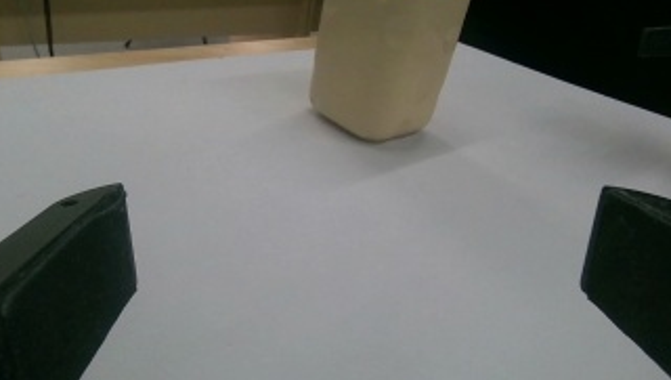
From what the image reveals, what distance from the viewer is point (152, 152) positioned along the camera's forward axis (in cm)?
28.6

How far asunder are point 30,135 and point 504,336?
0.29 metres

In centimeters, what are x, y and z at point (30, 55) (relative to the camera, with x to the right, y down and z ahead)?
(-93.5, -41.2, 134.1)

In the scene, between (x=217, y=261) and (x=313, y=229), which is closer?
(x=217, y=261)

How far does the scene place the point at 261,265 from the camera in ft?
0.72

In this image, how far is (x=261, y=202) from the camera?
262 mm

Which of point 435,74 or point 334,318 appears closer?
point 334,318

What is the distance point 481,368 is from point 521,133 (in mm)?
290

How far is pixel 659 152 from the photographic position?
17.60 inches

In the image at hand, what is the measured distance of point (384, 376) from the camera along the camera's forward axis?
0.594 ft

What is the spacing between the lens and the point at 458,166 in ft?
1.14

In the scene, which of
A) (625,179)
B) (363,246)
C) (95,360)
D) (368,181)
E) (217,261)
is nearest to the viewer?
(95,360)

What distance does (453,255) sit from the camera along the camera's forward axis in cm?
25.5

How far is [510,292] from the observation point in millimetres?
237

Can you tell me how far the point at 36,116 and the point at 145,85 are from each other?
3.75 inches

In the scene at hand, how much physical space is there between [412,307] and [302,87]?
0.27m

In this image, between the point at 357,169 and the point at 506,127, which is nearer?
the point at 357,169

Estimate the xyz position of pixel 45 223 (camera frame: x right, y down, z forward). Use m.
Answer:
(-0.047, 0.005, 0.071)

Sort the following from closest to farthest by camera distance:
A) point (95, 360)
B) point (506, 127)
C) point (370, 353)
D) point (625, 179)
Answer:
point (95, 360) → point (370, 353) → point (625, 179) → point (506, 127)

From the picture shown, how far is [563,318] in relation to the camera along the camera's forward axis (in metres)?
0.23

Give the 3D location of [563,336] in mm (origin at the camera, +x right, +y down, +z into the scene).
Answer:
(106, 69, 217)

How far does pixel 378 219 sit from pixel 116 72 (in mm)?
268
